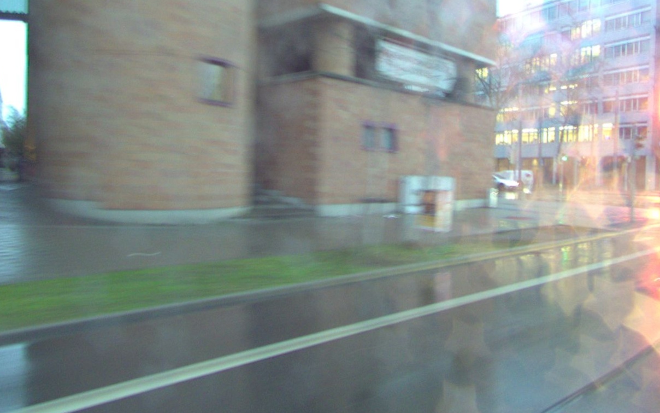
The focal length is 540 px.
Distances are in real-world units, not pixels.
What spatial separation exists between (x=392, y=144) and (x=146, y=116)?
9999mm

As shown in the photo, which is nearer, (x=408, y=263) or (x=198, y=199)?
(x=408, y=263)

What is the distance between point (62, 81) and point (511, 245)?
38.0ft

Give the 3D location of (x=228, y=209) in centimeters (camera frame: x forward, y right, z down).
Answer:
(1472, -281, 9)

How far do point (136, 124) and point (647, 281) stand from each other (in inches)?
428

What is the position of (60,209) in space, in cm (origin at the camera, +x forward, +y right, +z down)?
(1345, -700, 8)

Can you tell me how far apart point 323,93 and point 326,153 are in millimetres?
1849

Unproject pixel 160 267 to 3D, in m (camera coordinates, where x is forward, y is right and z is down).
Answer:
(8.13, -2.60, 0.89)

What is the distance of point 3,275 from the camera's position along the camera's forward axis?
6839mm

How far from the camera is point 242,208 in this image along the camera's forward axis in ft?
50.8

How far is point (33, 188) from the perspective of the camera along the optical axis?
57.4 ft

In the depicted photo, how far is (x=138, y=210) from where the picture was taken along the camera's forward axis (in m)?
13.2

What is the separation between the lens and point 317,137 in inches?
686

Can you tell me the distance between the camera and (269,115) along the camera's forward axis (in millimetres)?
18893

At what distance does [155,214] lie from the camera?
13.3 metres

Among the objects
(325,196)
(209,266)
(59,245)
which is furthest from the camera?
(325,196)

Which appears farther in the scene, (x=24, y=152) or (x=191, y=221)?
(x=24, y=152)

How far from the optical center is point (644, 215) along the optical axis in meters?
23.3

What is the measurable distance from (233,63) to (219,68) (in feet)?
6.39

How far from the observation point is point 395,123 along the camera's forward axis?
20.1 metres

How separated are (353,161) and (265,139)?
3.23 meters

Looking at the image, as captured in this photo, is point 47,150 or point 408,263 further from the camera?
point 47,150

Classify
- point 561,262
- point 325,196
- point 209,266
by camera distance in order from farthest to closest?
point 325,196 → point 561,262 → point 209,266
